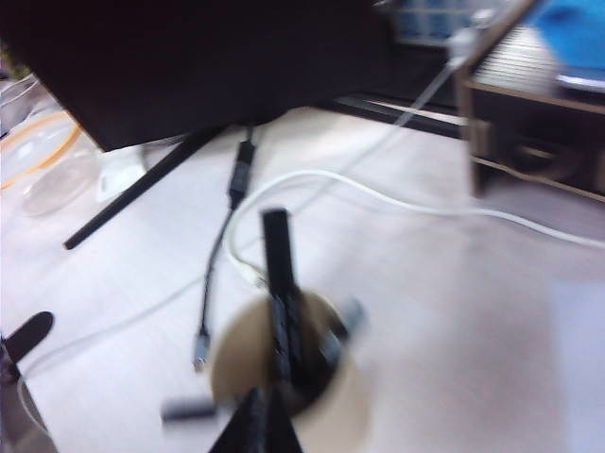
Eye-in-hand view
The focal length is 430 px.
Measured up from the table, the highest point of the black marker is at 13.6 centimetres.
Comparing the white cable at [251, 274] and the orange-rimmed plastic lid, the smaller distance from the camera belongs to the white cable.
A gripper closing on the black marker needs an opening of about 1.5 centimetres.
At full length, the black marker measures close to 8.6 centimetres.
